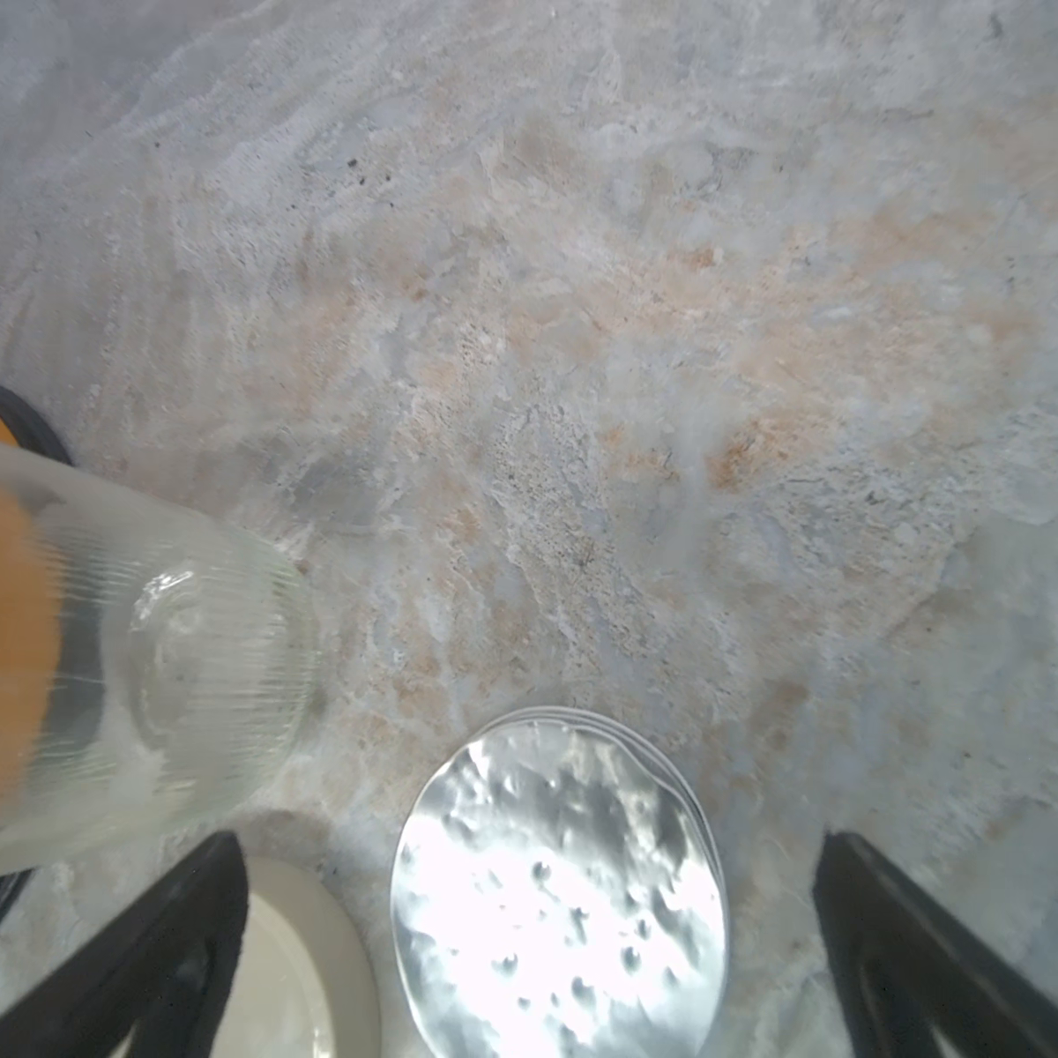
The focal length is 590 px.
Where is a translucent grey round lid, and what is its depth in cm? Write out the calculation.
Location: (561, 909)
Endpoints: (391, 883), (722, 883)
Apparent size = 722 − 391 = 331 px
Real size ≈ 8.2 cm
Depth = focal length × real size / apparent size = 590 × 8.2 / 331 = 14.6 cm
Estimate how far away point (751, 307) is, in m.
0.176
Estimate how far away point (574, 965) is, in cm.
14.0
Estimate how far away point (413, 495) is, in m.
0.186
